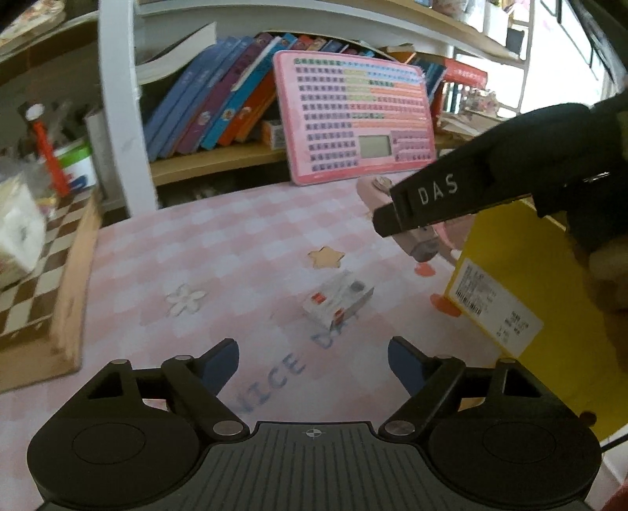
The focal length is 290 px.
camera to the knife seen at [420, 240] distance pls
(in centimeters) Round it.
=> I'd say 16 cm.
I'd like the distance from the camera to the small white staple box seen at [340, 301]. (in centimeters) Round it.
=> About 23 cm.
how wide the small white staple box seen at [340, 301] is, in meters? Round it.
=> 0.03 m, roughly.
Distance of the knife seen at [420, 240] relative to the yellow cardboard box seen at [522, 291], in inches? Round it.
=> Somewhere around 4 in.
